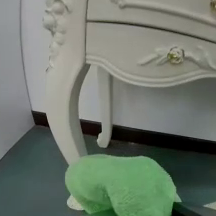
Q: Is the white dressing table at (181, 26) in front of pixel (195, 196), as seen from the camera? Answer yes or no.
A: Yes
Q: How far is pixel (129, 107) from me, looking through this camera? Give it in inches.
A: 32.1 in
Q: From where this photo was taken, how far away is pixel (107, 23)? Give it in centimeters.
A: 24.2 cm
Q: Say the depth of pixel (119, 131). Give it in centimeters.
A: 88.4 cm
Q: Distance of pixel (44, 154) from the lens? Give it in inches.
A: 33.1 in
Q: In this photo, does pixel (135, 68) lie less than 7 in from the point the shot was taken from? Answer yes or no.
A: No
